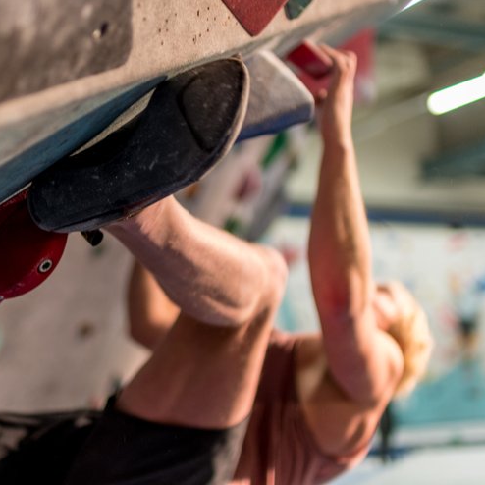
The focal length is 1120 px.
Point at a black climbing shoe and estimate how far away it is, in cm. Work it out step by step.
Pixel: (147, 152)
Edges: (39, 225), (247, 81)
Size in the image = sqrt((247 - 39)^2 + (225 - 81)^2) = 253 px
Actual size: about 25.5 cm
Depth = focal length * actual size / size in the image = 1120 * 25.5 / 253 = 112.9 cm
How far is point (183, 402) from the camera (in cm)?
159.7
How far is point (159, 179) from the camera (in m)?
1.12
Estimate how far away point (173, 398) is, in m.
1.61
